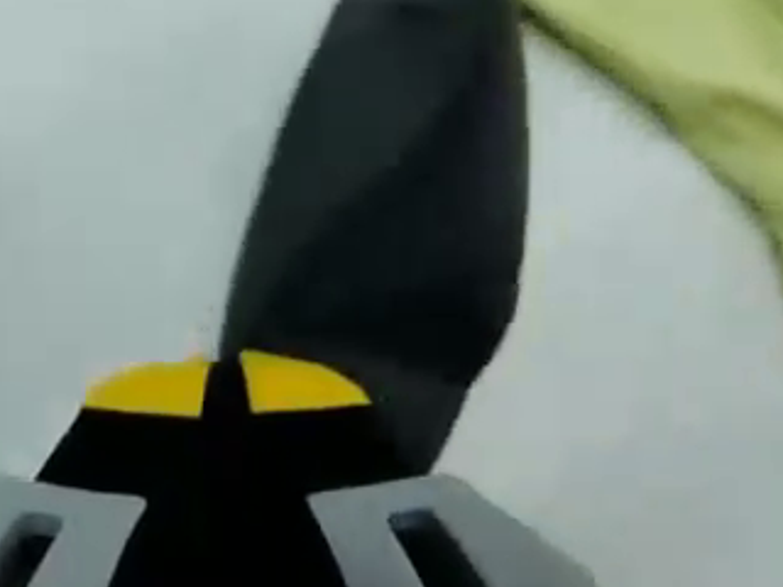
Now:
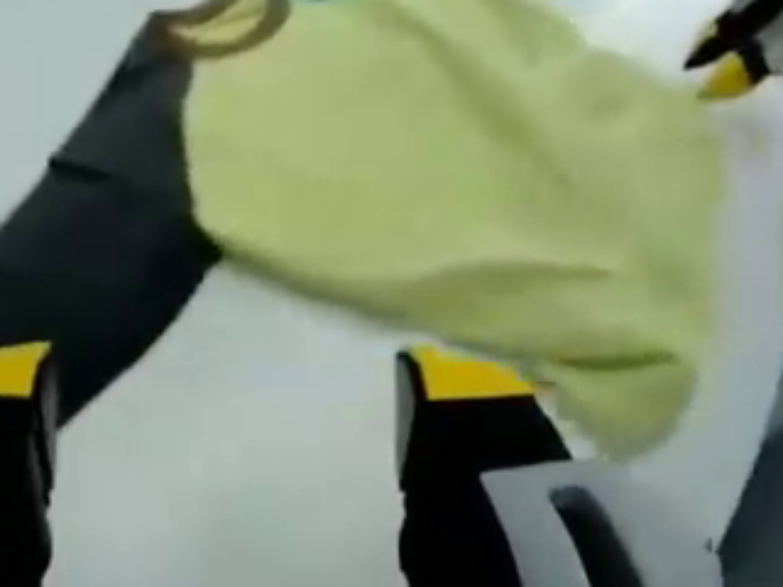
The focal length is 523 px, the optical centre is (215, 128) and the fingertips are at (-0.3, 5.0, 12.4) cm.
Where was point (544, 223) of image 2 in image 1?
out of view
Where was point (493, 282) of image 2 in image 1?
[758, 122]
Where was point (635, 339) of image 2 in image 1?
out of view
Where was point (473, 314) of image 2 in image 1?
[733, 143]
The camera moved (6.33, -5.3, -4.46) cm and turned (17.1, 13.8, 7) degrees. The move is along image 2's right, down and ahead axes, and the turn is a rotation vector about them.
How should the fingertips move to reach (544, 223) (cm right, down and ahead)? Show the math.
Match in image 1: out of view, so can't triangulate
Estimated depth ≈ 23.5 cm
Right of the camera ≈ 17.5 cm
Down from the camera ≈ 5.1 cm
Offset = (right, down, depth) − fingertips = (17.5, 5.1, 23.5) − (-0.3, 5.0, 12.4) = (17.8, 0.1, 11.1) cm
Between the fingers? no
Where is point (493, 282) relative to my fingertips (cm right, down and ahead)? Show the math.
Match in image 1: (758, 122)
Lens distortion: too large to triangulate
Estimated depth ≈ 21.7 cm
Right of the camera ≈ 13.3 cm
Down from the camera ≈ 7.4 cm
Offset = (right, down, depth) − fingertips = (13.3, 7.4, 21.7) − (-0.3, 5.0, 12.4) = (13.6, 2.4, 9.3) cm
Between the fingers? no
